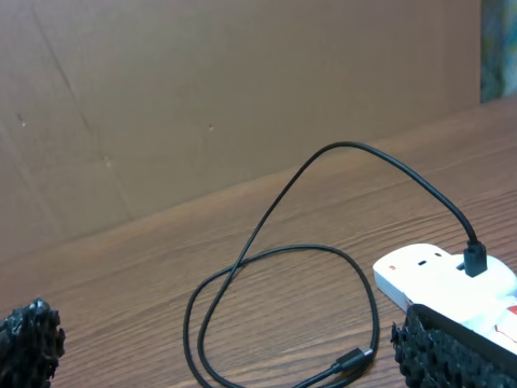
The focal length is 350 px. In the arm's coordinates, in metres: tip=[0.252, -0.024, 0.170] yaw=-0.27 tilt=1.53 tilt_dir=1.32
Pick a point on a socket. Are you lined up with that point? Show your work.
Socket: pixel (432, 276)
Spot straight below the gripper: below the picture
Offset right in the picture ~ 0.108 m
Offset up in the picture ~ 0.134 m
Picture right, in the arm's axes = (cos(yaw), sin(yaw)) = (cos(-0.27), sin(-0.27)) = (0.964, -0.267)
Picture up, in the arm's axes = (-sin(yaw), cos(yaw)) = (0.267, 0.964)
Move = offset right * picture right + offset up * picture up = 0.108 * (0.964, -0.267) + 0.134 * (0.267, 0.964) = (0.140, 0.100) m
Goal = tip + move = (0.252, -0.024) + (0.140, 0.100) = (0.392, 0.076) m
Length of the move = sqrt(0.140**2 + 0.100**2) = 0.172 m
Lined up (within 0.02 m)? 0.172 >= 0.02, so no
